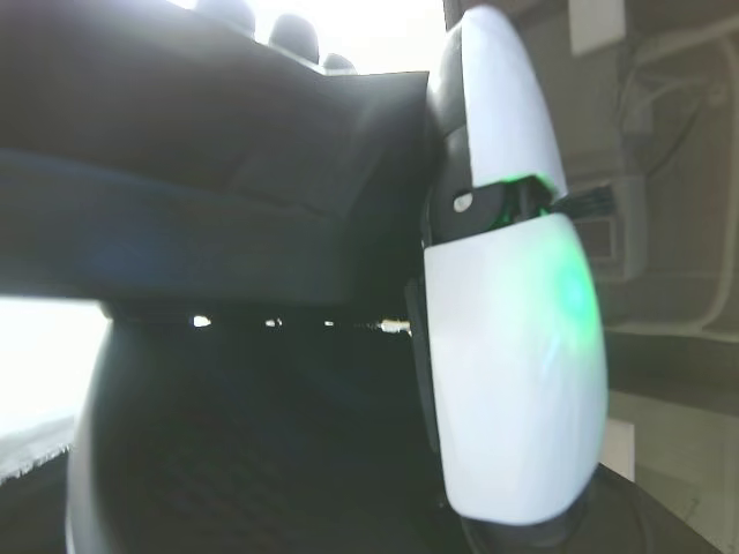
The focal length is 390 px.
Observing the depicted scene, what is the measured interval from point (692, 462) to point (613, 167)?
1754 mm

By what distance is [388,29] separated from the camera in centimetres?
58.0

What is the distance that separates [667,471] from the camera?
7.351 feet

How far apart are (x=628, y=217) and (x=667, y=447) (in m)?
1.42

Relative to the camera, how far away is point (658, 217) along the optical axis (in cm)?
197.7

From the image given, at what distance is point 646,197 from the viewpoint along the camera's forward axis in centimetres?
198.6

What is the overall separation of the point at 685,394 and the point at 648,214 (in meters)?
1.11

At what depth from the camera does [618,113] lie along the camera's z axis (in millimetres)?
1828

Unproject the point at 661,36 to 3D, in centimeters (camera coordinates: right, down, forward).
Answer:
(124.7, -119.8, 165.1)

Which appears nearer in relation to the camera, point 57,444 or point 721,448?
point 57,444

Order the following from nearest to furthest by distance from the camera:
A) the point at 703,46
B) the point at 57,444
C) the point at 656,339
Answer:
the point at 57,444 → the point at 703,46 → the point at 656,339

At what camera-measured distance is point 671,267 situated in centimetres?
202.5

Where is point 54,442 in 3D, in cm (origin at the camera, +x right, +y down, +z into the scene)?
(-34.0, 14.4, 38.7)

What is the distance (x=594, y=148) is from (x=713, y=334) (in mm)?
1171

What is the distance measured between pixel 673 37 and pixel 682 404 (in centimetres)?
195.0

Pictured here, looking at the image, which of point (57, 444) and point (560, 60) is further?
point (560, 60)

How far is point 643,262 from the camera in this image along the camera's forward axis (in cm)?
208.5

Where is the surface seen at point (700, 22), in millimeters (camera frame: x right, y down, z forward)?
(1357, -1202, 1560)

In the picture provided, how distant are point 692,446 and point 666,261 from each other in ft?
3.66

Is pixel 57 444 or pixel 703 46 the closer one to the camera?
pixel 57 444

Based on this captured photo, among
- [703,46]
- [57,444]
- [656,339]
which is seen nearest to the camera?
[57,444]

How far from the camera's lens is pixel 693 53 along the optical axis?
1.62 m

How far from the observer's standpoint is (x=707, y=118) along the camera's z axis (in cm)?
169.6
